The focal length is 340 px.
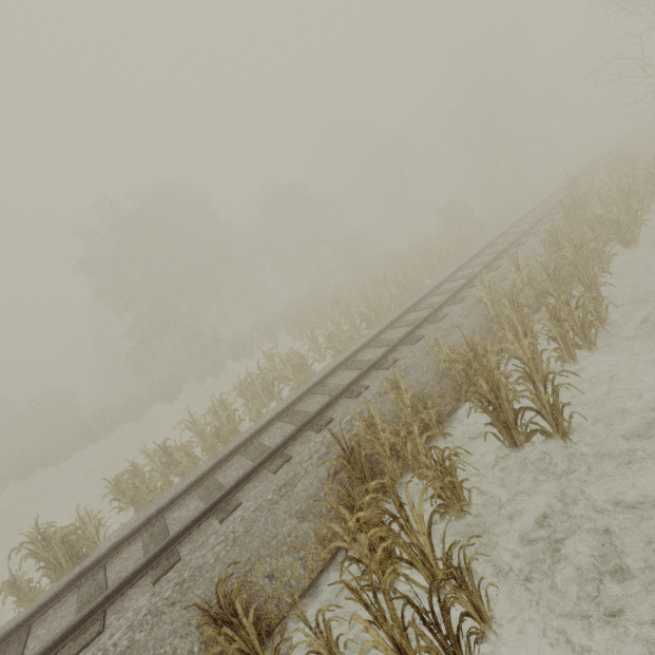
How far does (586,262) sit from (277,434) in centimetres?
876

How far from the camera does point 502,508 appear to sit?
485 centimetres

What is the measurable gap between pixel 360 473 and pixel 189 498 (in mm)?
4350

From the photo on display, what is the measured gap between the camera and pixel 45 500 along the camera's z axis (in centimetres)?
1741

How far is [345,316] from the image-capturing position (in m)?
14.1

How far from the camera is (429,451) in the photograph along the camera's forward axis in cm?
451

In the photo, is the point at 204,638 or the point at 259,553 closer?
the point at 204,638

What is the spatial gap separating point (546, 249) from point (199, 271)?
73.1 ft

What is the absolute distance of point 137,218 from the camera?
76.5 feet

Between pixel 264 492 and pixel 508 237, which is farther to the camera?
pixel 508 237

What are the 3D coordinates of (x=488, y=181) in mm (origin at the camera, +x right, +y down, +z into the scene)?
(11912, -10760, 24942)

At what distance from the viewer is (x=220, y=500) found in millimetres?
6447

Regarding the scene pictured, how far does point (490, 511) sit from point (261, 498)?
12.5ft

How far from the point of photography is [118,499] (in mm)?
10356

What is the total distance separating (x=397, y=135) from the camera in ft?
97.5

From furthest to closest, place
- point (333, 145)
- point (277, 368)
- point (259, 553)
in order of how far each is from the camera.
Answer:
1. point (333, 145)
2. point (277, 368)
3. point (259, 553)

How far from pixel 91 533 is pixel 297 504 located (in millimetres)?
6606

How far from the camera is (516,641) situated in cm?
347

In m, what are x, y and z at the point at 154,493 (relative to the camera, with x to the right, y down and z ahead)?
(-4.72, 4.52, 9.21)

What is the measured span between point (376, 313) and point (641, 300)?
8263mm

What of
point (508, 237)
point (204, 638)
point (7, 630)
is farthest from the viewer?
point (508, 237)

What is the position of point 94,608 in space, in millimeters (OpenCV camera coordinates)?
(-3617, 4350, 5235)

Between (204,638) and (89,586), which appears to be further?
(89,586)
